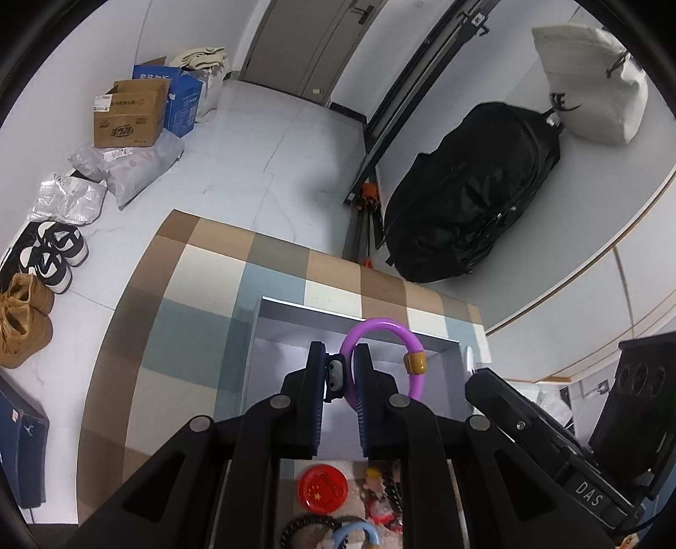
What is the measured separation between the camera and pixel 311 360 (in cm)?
10.3

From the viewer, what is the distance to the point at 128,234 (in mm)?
601

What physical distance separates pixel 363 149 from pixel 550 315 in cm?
163.1

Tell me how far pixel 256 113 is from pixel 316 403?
1.79 metres

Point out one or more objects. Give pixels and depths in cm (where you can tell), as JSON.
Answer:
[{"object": "red badge", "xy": [322, 487], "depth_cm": 15.4}, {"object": "open grey box", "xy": [270, 333], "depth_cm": 19.8}, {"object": "large black bag", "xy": [473, 202], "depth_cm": 39.7}, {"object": "blue ring", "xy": [357, 534]}, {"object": "purple ring bracelet", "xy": [397, 337]}, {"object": "checked tablecloth", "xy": [186, 320], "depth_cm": 18.6}]

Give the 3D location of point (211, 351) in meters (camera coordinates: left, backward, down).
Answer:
(0.099, -0.184, 0.050)

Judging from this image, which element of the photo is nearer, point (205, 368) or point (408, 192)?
point (205, 368)

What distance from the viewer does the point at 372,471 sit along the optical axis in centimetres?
16.4

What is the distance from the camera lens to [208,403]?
0.529 feet

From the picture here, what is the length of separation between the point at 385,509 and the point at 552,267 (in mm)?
441

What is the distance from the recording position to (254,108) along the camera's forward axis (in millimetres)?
1381

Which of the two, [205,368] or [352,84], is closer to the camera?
[205,368]

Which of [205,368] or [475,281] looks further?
[475,281]

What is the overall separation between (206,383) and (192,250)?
0.13m

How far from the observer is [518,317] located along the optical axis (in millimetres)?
419

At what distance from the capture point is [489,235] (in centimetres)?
41.8

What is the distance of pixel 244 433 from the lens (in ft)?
0.20

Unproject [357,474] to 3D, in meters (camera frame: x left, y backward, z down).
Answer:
(-0.017, -0.175, 0.153)
